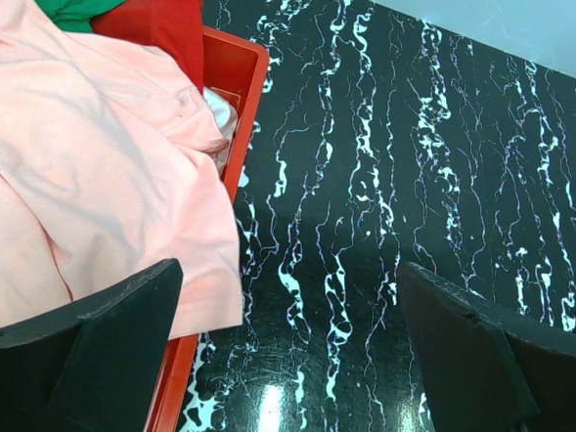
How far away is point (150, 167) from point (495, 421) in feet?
1.03

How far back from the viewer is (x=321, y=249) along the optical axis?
444mm

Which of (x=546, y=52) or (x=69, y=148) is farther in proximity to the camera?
(x=546, y=52)

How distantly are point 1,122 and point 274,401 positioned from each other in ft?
1.07

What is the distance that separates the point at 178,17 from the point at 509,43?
2.011ft

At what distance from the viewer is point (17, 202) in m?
0.25

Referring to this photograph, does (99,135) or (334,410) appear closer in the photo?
(99,135)

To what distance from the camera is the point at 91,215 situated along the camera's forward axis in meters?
0.27

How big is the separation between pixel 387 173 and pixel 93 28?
384mm

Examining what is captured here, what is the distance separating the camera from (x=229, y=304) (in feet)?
1.00

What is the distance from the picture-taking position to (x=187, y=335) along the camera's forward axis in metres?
0.30

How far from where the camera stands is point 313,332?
402 millimetres

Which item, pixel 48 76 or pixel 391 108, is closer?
pixel 48 76

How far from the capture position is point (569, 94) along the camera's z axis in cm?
70.8

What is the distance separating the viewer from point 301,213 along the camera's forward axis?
456 mm

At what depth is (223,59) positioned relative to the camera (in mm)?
448

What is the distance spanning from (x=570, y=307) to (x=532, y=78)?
430 millimetres

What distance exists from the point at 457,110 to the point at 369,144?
0.19 meters

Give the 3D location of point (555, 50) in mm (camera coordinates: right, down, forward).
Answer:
(496, -307, 696)

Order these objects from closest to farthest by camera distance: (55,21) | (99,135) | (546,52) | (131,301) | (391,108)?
(131,301), (99,135), (55,21), (391,108), (546,52)

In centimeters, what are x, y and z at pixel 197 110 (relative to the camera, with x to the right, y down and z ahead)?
(-9.1, -10.6, 38.6)

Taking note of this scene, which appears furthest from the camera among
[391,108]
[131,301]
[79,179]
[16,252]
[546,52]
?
[546,52]

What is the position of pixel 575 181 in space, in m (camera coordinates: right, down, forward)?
(0.471, -0.057, 0.611)
